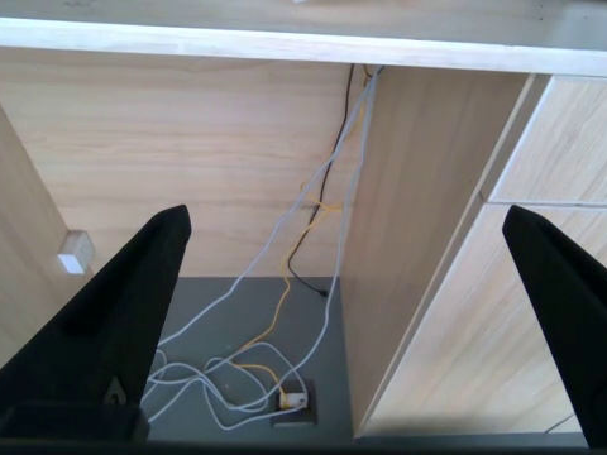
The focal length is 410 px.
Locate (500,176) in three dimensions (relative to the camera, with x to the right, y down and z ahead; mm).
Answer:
(171, -44, 359)

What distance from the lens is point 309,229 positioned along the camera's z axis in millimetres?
1118

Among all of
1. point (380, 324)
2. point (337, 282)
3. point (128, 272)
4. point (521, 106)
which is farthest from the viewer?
point (337, 282)

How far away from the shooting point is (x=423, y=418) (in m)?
0.837

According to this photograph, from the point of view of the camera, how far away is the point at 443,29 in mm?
282

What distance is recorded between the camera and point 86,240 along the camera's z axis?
3.670 feet

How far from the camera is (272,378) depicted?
107.9cm

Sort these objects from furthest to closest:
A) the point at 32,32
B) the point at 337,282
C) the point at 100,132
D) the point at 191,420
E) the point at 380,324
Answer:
the point at 337,282 → the point at 191,420 → the point at 100,132 → the point at 380,324 → the point at 32,32

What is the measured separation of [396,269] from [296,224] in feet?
1.569

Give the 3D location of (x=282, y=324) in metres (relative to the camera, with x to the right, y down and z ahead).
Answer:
(-0.055, 0.271, 1.169)

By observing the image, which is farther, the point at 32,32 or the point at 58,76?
the point at 58,76

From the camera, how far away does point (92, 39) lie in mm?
266

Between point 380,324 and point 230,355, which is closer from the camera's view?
point 380,324

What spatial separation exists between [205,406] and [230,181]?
555 millimetres

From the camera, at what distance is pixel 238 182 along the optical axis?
1.007 m

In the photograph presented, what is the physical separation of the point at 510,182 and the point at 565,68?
10.6 cm

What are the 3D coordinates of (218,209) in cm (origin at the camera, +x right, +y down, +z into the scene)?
(-21.0, -4.4, 106.6)

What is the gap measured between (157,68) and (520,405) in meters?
0.949

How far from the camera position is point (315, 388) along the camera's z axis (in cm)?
106.7

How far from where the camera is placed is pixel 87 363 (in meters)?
0.078

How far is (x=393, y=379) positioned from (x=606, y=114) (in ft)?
1.685

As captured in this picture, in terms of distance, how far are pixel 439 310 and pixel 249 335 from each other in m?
0.728

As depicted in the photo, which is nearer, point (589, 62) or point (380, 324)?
point (589, 62)
